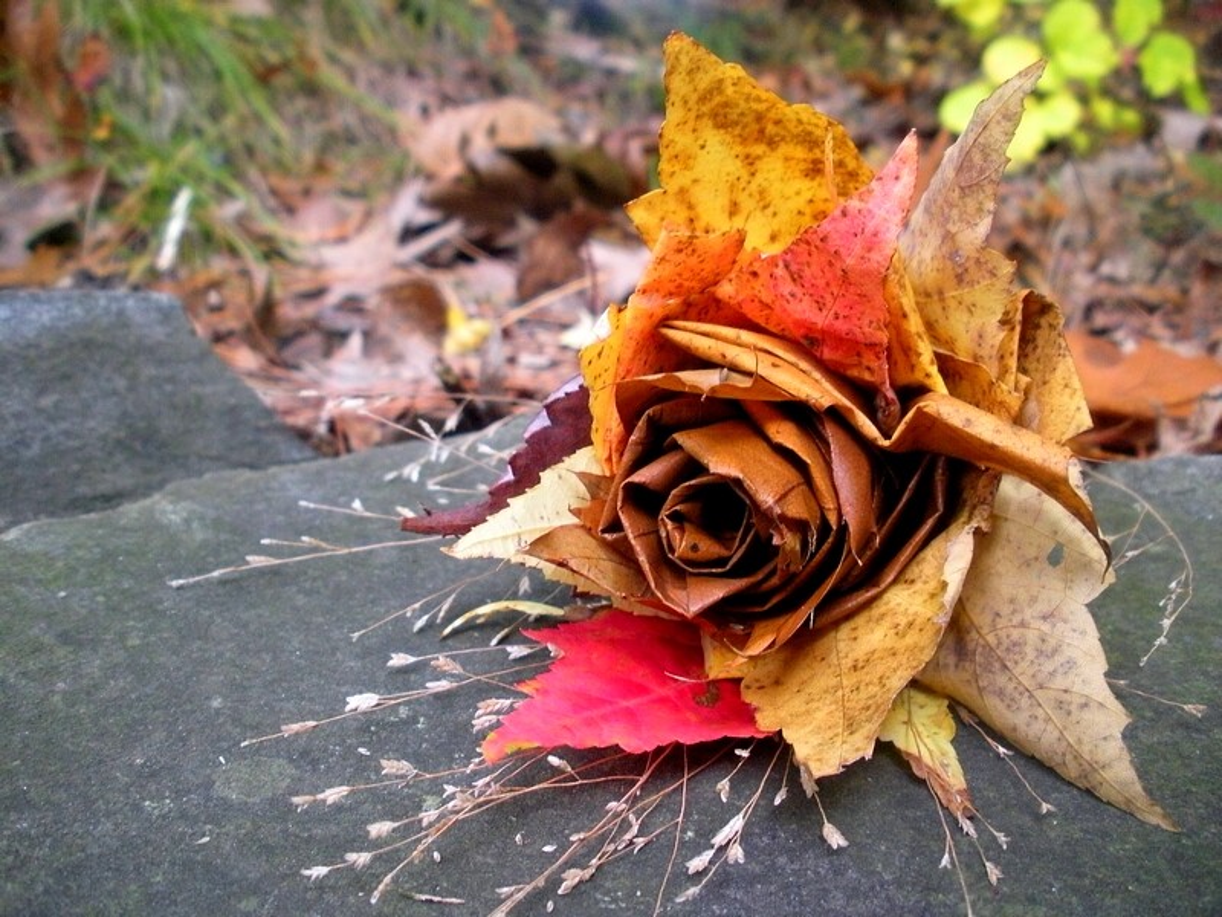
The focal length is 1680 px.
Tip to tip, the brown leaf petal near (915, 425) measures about 67 mm.
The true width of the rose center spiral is 15 mm.
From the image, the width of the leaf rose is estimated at 107 mm.
